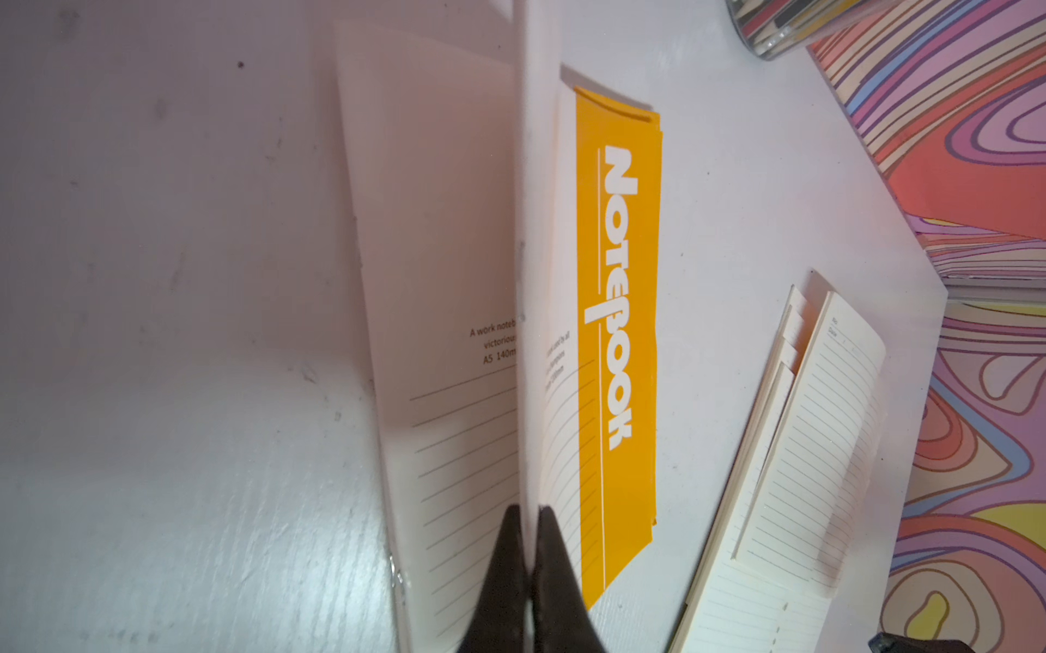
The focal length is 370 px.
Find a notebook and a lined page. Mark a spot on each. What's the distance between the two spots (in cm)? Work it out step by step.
Notebook: pixel (797, 484), depth ≈ 30.8 cm
Lined page: pixel (797, 536), depth ≈ 32.5 cm
Offset across the image ≈ 5.2 cm
Depth offset = 32.5 - 30.8 = 1.7 cm
Straight-line distance = √(offset across the image² + depth offset²) = √(5.2² + 1.7²) = 5.5 cm
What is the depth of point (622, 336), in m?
0.172
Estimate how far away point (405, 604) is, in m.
0.132
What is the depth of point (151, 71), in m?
0.083
